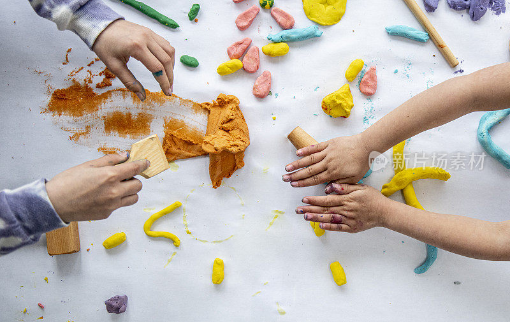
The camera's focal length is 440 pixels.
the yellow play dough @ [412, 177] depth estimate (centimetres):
76.6
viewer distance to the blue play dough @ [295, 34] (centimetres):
76.4
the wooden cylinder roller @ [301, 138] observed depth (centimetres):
74.6
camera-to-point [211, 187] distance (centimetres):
77.3
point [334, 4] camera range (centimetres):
77.2
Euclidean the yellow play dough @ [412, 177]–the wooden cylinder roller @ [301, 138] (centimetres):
20.5
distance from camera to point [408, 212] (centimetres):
71.4
